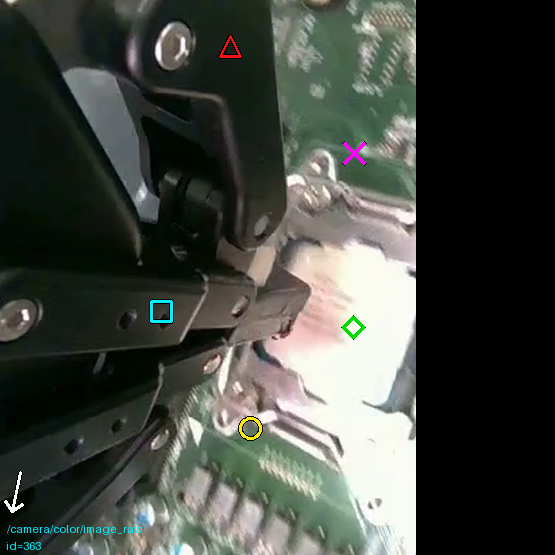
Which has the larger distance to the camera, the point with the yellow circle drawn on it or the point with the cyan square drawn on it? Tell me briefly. The point with the yellow circle drawn on it lies farther out.
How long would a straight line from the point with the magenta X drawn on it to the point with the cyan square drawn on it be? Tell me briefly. Best guess: 0.115m.
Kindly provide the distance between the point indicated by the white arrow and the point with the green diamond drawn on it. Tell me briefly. About 0.105m apart.
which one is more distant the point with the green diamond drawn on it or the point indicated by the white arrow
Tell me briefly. The point with the green diamond drawn on it.
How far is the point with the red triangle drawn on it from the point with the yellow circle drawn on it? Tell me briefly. Around 0.136m, point to point.
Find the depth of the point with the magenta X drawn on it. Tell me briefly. Close to 0.178m.
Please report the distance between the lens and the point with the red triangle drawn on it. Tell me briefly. Approximately 0.078m.
